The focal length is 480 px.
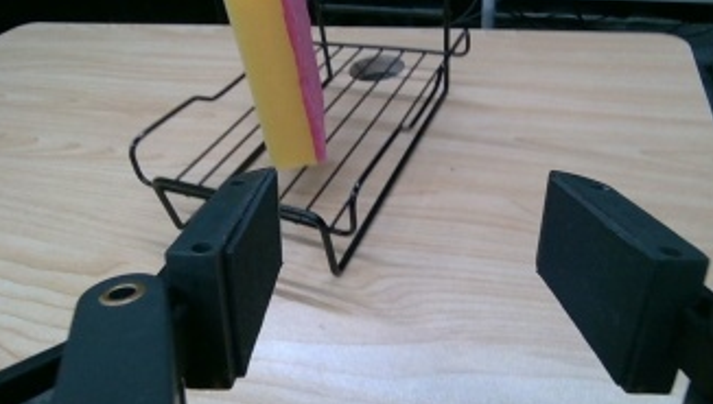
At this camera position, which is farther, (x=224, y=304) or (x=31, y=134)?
(x=31, y=134)

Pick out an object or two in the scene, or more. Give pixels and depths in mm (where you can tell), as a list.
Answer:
- sponge (270, 46): 219 mm
- black wire rack (368, 182)
- wooden table (565, 99): 342 mm

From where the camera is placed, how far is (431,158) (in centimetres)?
31.3

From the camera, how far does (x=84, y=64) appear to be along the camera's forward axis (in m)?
0.521

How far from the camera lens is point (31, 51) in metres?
0.573

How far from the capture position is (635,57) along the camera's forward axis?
0.371 meters

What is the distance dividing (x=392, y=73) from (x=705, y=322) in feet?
1.185

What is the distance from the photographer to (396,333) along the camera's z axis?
222 millimetres

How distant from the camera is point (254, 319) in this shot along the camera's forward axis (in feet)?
0.275

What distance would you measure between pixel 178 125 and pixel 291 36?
0.699ft

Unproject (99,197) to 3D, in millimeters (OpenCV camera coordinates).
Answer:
(-178, -3, 334)

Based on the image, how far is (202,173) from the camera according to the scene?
0.339 m

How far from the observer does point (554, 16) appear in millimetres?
1827

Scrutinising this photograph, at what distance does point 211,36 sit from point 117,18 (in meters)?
1.184

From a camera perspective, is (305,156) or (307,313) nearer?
(307,313)

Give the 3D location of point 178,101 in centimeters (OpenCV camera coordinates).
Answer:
(-15.8, -9.0, 42.4)

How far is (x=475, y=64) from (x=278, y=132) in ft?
0.729

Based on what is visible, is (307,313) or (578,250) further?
(307,313)
